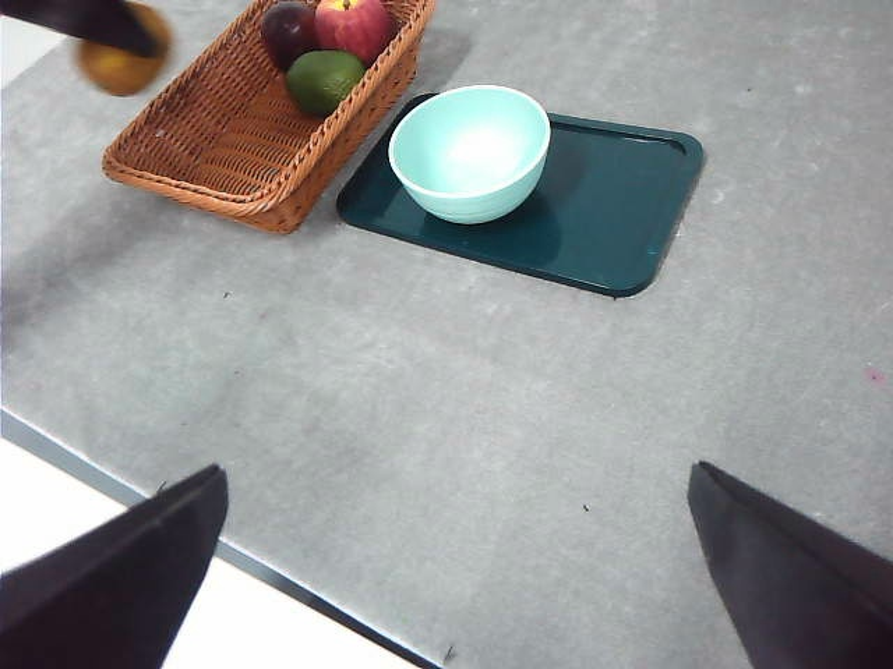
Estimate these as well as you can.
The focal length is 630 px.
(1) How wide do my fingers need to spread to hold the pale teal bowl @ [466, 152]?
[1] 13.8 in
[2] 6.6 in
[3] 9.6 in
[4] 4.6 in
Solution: [4]
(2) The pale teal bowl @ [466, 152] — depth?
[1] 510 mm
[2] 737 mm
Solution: [1]
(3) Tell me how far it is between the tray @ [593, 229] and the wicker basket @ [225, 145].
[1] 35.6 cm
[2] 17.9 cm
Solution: [1]
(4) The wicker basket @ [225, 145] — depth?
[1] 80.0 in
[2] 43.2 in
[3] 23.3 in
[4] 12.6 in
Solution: [3]
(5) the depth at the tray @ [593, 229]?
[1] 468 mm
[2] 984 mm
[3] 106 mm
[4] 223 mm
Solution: [1]
